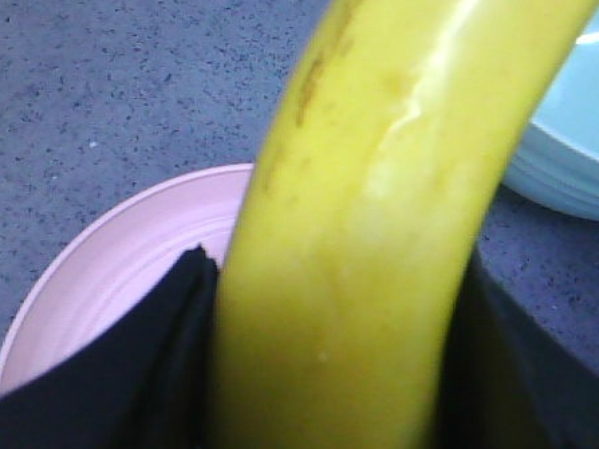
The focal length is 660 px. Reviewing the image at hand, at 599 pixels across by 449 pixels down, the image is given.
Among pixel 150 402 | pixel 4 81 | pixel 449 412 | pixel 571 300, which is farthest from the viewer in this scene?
pixel 4 81

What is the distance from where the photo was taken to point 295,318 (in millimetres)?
96

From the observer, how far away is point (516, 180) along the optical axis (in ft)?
0.913

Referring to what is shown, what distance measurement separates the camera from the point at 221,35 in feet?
1.202

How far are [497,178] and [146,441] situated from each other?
0.061m

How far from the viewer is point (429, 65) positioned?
90mm

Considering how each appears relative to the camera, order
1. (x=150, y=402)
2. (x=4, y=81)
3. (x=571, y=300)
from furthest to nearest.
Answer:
(x=4, y=81)
(x=571, y=300)
(x=150, y=402)

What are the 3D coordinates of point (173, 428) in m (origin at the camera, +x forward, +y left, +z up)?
(0.094, 0.017, -0.027)

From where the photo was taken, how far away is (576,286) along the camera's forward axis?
1.050ft

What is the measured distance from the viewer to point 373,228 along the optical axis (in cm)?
9.2

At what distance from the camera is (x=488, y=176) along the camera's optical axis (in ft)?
0.318

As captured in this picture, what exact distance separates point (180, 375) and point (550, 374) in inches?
1.91

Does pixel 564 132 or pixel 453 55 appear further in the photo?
pixel 564 132

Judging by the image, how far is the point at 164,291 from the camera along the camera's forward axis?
0.105 m

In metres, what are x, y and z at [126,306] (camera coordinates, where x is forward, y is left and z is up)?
(0.284, 0.071, -0.033)

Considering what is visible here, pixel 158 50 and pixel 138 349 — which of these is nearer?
pixel 138 349

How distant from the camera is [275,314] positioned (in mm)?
97

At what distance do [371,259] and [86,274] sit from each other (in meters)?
0.211

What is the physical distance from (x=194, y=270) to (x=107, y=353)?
0.028 metres

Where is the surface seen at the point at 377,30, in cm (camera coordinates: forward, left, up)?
(9.3, -1.1, 2.8)

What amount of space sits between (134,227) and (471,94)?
219 millimetres

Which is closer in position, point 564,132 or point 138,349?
point 138,349

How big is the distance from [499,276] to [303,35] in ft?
0.571
